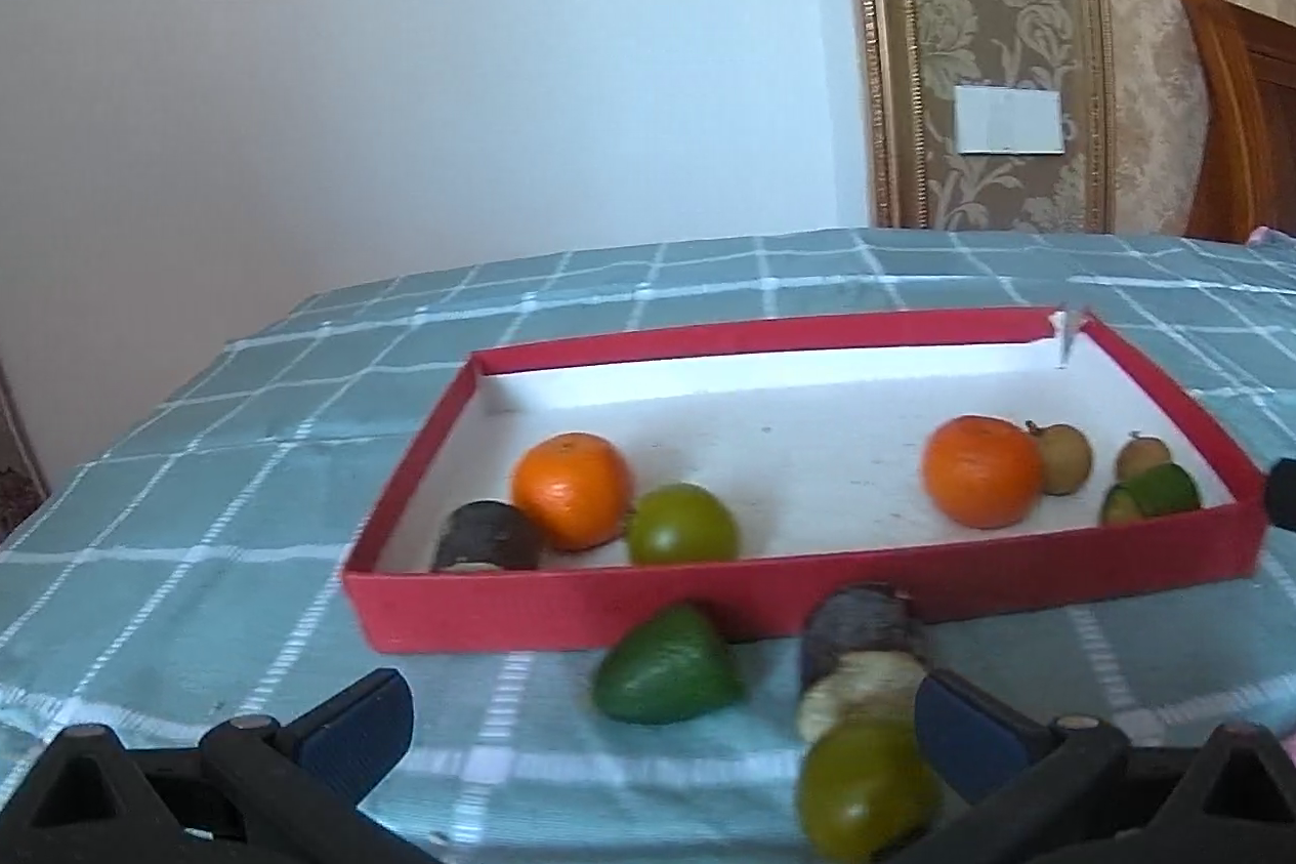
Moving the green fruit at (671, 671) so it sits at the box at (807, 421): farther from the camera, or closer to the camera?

farther

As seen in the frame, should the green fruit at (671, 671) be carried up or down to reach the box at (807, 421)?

up

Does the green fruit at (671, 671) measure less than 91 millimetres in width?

yes

